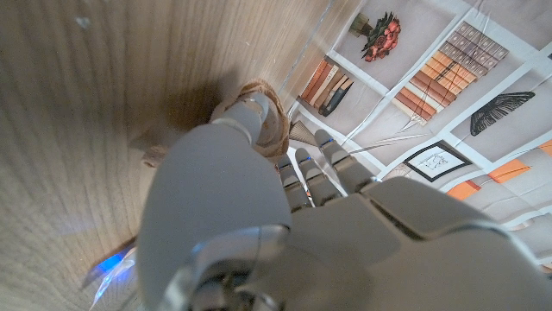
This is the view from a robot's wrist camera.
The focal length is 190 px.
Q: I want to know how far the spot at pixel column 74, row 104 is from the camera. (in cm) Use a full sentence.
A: The spot at pixel column 74, row 104 sits 7.4 centimetres from the camera.
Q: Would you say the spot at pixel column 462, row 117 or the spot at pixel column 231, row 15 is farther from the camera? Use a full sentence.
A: Between the spot at pixel column 462, row 117 and the spot at pixel column 231, row 15, the object deeper in the scene is the spot at pixel column 462, row 117.
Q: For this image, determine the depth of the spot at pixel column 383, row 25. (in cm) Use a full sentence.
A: The depth of the spot at pixel column 383, row 25 is 45.1 centimetres.
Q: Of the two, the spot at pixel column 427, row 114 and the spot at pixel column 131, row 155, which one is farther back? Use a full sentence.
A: Comparing how far the spot at pixel column 427, row 114 and the spot at pixel column 131, row 155 are from the camera, the farther is the spot at pixel column 427, row 114.
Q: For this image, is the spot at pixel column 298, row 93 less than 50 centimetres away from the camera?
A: No.
